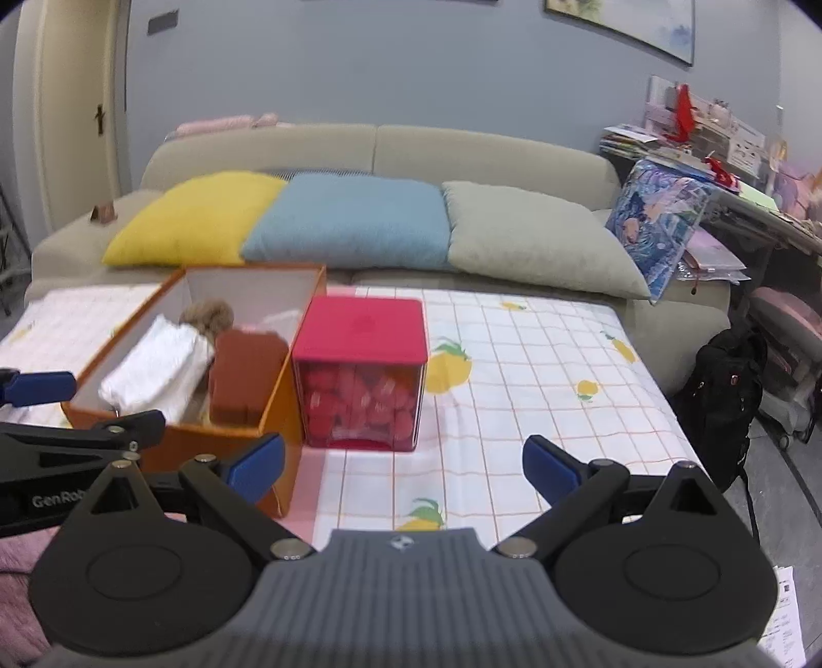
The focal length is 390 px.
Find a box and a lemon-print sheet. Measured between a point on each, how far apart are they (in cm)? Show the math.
Box: pixel (360, 351), depth ≈ 33.4 cm
Lemon-print sheet: pixel (515, 367), depth ≈ 52.4 cm
Gap across the image ≈ 19.3 cm
Depth gap = 52.4 − 33.4 = 19.0 cm
Total distance = √(gap across the image² + depth gap²) = √(19.3² + 19.0²) = 27.1 cm
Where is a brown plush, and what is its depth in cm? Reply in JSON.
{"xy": [209, 316], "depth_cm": 41.8}
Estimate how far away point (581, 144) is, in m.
1.36
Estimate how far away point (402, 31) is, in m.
1.14
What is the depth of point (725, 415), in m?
0.68
